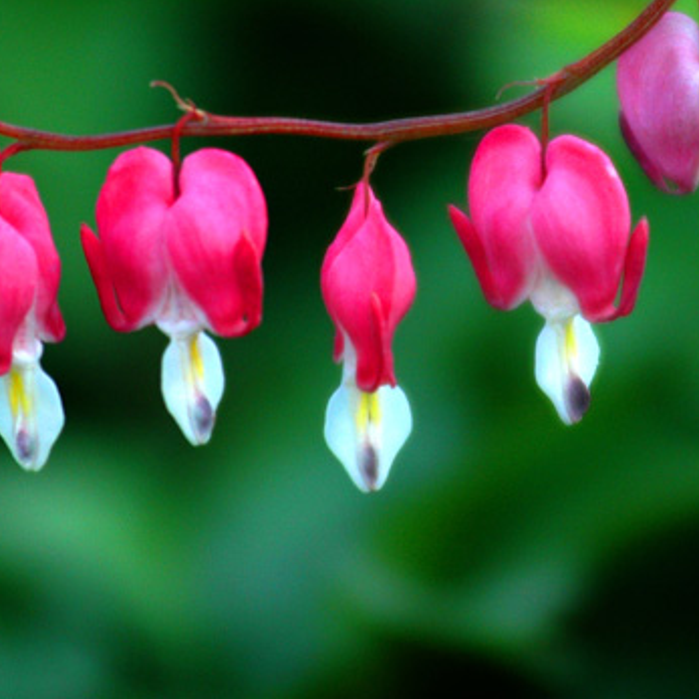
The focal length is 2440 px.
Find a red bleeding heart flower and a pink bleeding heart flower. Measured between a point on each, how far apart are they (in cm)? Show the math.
Red bleeding heart flower: at (552, 248), depth ≈ 20.5 cm
Pink bleeding heart flower: at (365, 339), depth ≈ 20.6 cm
Gap in the image plane ≈ 1.8 cm
Depth gap = 20.6 - 20.5 = 0.1 cm
Total distance = √(gap in the image plane² + depth gap²) = √(1.8² + 0.1²) = 1.8 cm
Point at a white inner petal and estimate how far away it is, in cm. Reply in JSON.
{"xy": [365, 428], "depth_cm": 20.7}
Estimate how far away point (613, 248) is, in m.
0.205
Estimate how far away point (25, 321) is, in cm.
20.9
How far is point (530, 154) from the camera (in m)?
0.210
